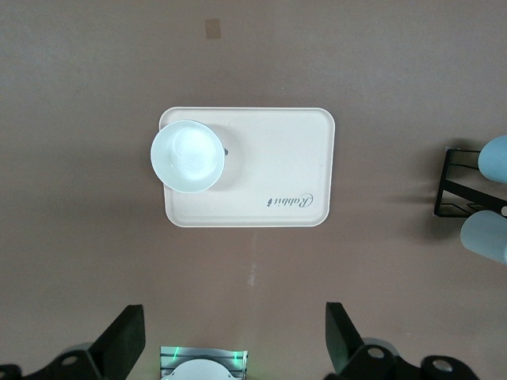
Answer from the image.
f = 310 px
how to center the jaws on the white bowl at pixel 187,155? left or right, up or down, how much
Measure in inches. Answer in a sentence. Answer: The gripper is lined up with the white bowl at pixel 187,155 once it moves 4.3 inches left and 3.8 inches up.
Estimate how far from the lens the white bowl at pixel 187,155 is. Measure in inches. Answer in a sentence. Answer: The white bowl at pixel 187,155 has a depth from the camera of 21.1 inches.
Approach-axis distance from fingertips to the cream tray at pixel 300,158, please. Measure in inches. Answer in a sentence. Answer: Counting only the direction the gripper points, the cream tray at pixel 300,158 is ahead of the jaw tips by 16.0 inches.
